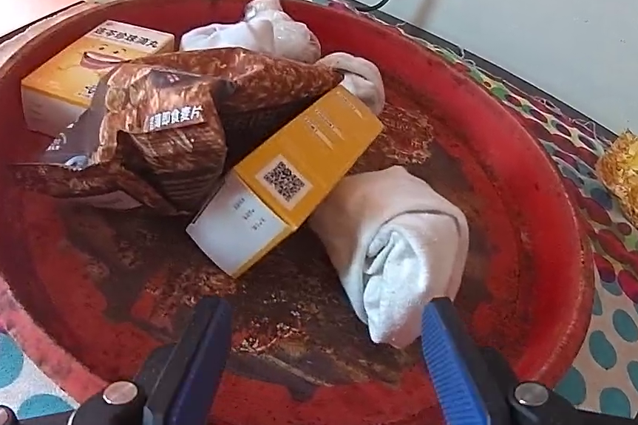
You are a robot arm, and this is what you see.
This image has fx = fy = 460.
Which is nearer in depth, the round red tray or the brown foil packet seen at 166,121? Use a full sentence.
For the round red tray versus the brown foil packet seen at 166,121, closer to the camera is the brown foil packet.
Tell me if the yellow box seen at 273,191 would slide into a 20 millimetres opening without touching the sides.
No.
Please determine how far apart the round red tray seen at 92,287 and the brown foil packet seen at 166,121 are. Reply in plain English.
Straight-line distance, the round red tray seen at 92,287 to the brown foil packet seen at 166,121: 80 millimetres.
